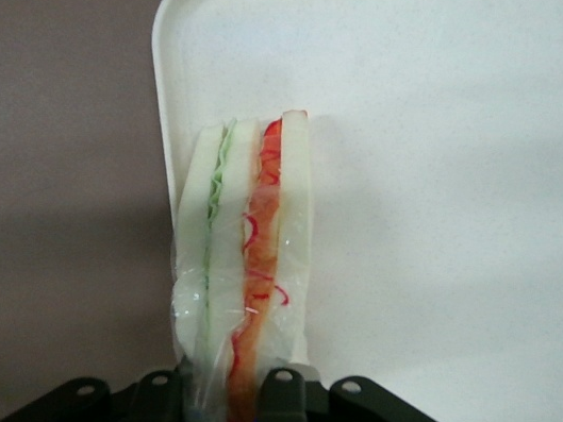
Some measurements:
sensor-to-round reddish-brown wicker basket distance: not in the image
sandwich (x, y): (249, 249)
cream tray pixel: (457, 163)
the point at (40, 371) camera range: 0.232 meters
